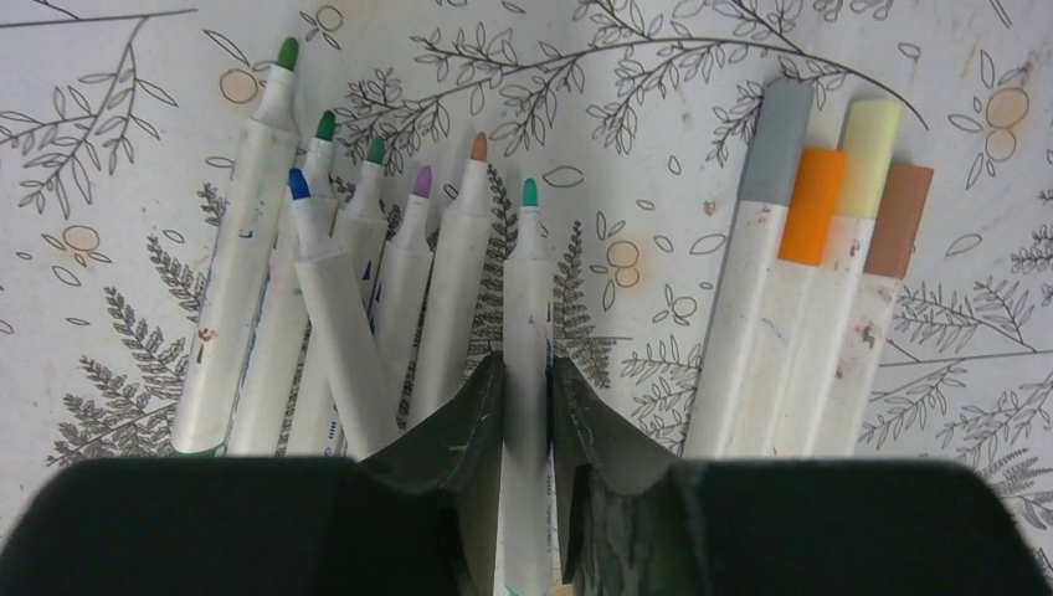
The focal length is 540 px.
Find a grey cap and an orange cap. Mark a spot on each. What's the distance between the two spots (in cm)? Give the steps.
Grey cap: pixel (769, 170), depth ≈ 14.1 cm
Orange cap: pixel (821, 170), depth ≈ 14.1 cm
Gap across the image ≈ 1.4 cm
Depth gap = 14.1 − 14.1 = 0.0 cm
Straight-line distance = √(gap across the image² + depth gap²) = √(1.4² + 0.0²) = 1.4 cm
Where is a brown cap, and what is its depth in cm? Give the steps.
Location: (908, 180)
Edge pixels: (883, 274), (912, 165)
Size in the image = √((912 − 883)² + (274 − 165)²) = 113 px
Physical size ≈ 3.0 cm
Distance from the camera = focal length × physical size / size in the image = 540 × 3.0 / 113 = 14.3 cm
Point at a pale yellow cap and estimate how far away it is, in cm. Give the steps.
Location: (876, 114)
Edge pixels: (852, 215), (878, 100)
Size in the image = √((878 − 852)² + (215 − 100)²) = 118 px
Physical size ≈ 3.1 cm
Distance from the camera = focal length × physical size / size in the image = 540 × 3.1 / 118 = 14.2 cm
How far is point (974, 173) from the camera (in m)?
0.154
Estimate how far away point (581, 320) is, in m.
0.153
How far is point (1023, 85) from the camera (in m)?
0.150
